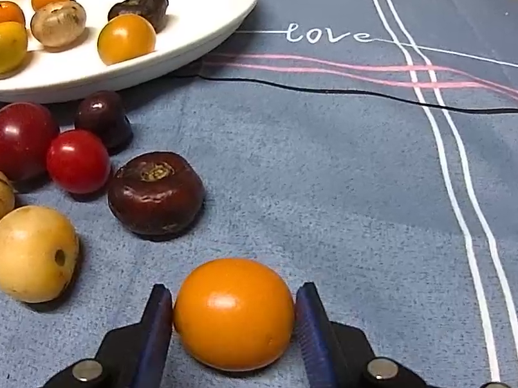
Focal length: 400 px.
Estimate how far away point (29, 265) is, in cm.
12.7
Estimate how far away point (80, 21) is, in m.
0.260
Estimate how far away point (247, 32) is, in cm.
27.9
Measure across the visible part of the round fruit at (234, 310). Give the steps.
Real span ~ 3.6 cm
Endpoints: (234, 257), (234, 372)
Apparent span = 372 - 257 = 115 px
